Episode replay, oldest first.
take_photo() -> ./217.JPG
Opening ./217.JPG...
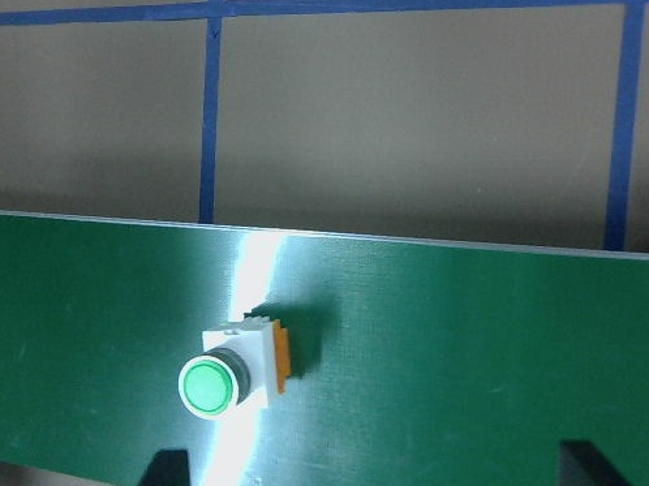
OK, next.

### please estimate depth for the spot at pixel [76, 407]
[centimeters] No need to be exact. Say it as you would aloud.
thirty-five centimetres

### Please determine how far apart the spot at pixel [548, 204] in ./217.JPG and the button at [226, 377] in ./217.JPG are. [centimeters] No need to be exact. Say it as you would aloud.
twenty centimetres

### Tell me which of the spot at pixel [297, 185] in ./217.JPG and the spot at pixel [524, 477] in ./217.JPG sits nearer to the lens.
the spot at pixel [524, 477] in ./217.JPG

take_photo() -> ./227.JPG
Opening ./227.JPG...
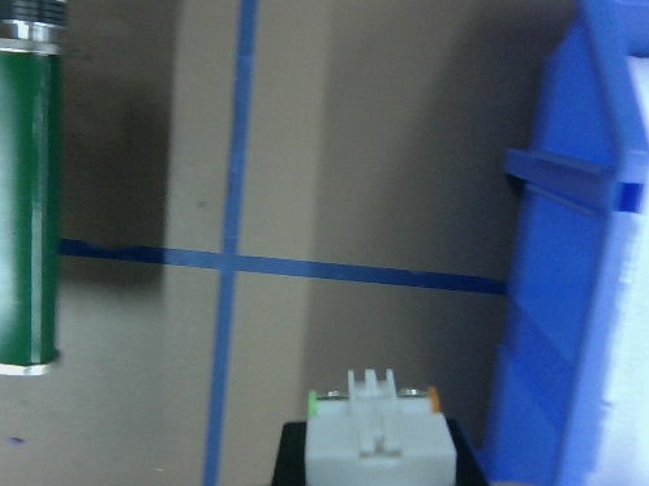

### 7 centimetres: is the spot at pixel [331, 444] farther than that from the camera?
yes

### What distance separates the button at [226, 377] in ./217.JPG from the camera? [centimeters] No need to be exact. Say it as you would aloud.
twenty-seven centimetres

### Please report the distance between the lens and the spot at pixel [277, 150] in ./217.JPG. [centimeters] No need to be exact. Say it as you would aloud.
thirty-seven centimetres

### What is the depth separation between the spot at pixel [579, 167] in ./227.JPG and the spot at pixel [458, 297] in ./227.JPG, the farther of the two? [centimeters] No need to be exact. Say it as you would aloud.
eleven centimetres

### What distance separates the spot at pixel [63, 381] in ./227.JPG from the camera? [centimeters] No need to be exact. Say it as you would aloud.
thirty-eight centimetres

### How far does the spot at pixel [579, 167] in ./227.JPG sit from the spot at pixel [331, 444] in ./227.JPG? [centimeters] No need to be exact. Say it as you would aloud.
seventeen centimetres

